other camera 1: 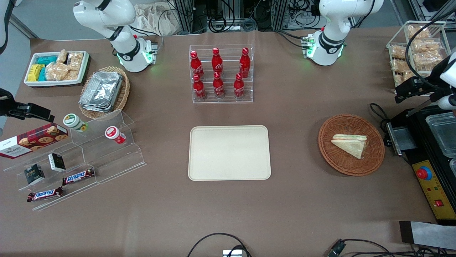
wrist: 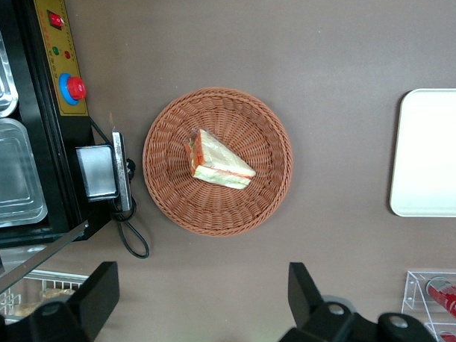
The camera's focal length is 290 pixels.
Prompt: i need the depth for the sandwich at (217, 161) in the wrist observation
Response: 0.504 meters

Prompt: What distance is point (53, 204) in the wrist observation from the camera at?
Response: 0.498 meters

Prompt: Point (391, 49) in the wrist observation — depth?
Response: 0.562 meters

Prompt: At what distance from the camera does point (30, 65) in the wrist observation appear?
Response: 0.458 meters

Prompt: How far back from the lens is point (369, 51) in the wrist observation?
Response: 0.564 meters

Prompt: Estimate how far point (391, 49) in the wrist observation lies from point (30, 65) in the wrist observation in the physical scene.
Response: 0.646 meters

